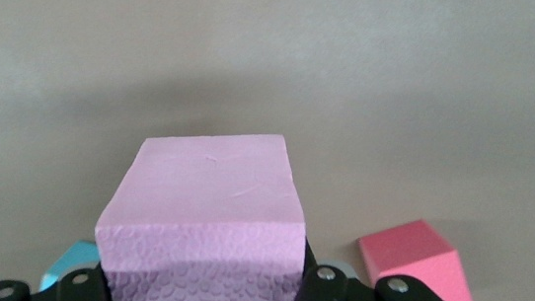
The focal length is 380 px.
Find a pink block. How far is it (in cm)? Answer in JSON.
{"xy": [200, 232], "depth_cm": 10.7}
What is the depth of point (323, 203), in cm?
34.6
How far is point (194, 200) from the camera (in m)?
0.119
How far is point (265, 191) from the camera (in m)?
0.122
